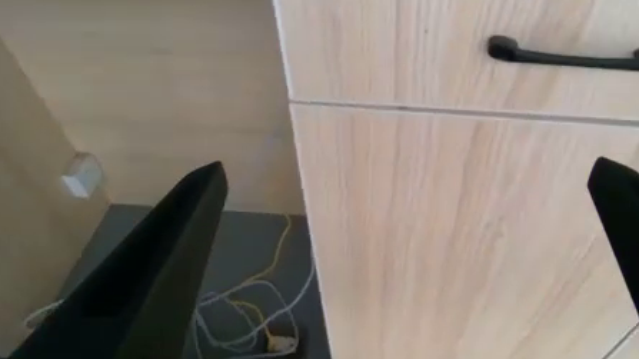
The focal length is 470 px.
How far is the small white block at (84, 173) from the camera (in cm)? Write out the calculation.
Real size ~ 11.5 cm
Endpoints: (70, 192), (96, 159)
Size in the image = sqrt((96 - 70)**2 + (192 - 159)**2) = 42 px
Depth = focal length * real size / size in the image = 470 * 11.5 / 42 = 128.7 cm
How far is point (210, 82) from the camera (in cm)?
106.4
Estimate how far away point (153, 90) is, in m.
1.093
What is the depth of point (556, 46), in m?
0.353
